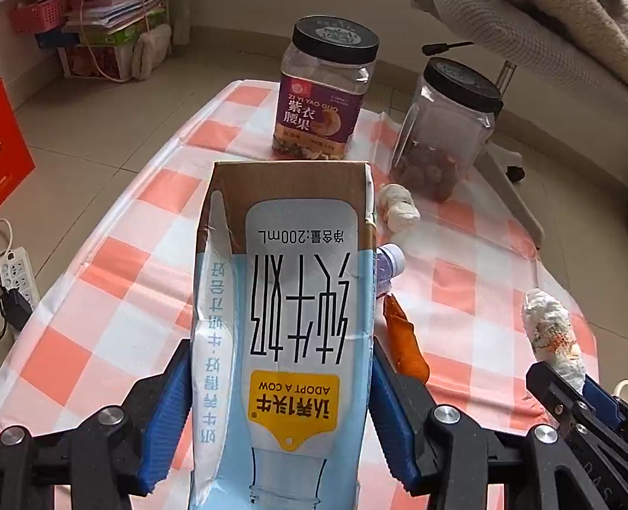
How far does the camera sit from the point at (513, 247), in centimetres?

Approximately 41.3 centimetres.

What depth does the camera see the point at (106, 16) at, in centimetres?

Approximately 72.4 centimetres.

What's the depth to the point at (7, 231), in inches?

Approximately 22.5 inches.

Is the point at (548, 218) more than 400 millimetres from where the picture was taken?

Yes.

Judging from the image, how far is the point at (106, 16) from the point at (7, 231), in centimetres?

Approximately 67.6 centimetres.

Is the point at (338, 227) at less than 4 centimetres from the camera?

No.

